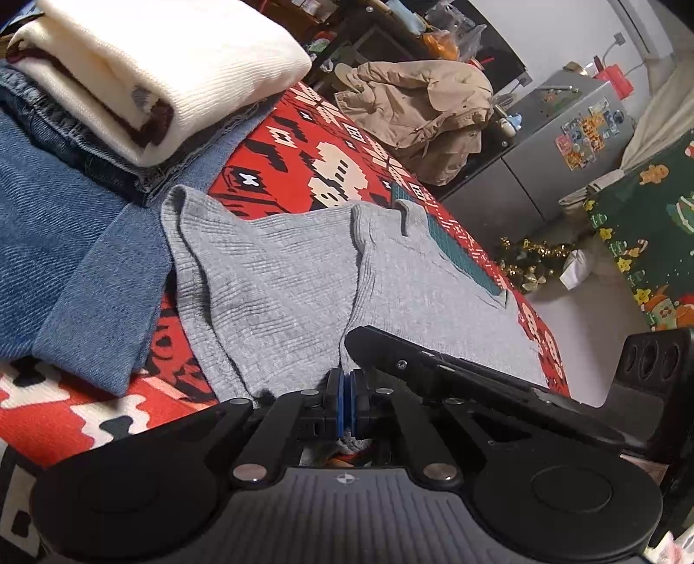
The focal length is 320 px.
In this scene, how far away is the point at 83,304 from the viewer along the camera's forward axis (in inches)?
3.04

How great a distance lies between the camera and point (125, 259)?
9.7 cm

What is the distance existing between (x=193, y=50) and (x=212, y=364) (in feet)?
0.480

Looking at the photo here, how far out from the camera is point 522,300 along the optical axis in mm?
619

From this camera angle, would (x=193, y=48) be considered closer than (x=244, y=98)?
Yes

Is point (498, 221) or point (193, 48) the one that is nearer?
point (193, 48)

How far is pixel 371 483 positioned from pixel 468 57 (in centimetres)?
181.9

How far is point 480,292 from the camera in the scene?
0.368 metres

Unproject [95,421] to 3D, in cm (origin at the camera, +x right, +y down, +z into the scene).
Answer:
(-9.0, 4.2, 8.5)

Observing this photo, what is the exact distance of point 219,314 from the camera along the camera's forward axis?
0.135 meters

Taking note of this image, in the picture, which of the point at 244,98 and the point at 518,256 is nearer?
the point at 244,98

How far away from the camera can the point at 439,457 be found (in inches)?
2.54

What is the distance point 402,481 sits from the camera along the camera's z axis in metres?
0.058

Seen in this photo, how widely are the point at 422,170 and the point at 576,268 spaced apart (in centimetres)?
87.1

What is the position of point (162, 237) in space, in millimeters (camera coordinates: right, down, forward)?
(-78, -28, 119)

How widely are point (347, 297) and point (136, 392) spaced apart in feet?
0.462

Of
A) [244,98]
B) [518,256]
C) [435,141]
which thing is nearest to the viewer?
[244,98]

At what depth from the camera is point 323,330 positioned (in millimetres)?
179

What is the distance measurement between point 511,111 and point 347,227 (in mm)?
1853

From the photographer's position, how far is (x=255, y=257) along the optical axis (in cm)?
16.4

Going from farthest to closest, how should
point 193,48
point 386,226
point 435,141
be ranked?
point 435,141, point 386,226, point 193,48

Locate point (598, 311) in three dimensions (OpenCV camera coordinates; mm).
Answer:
(1132, 33, 1135)

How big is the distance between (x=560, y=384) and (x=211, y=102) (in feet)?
2.413
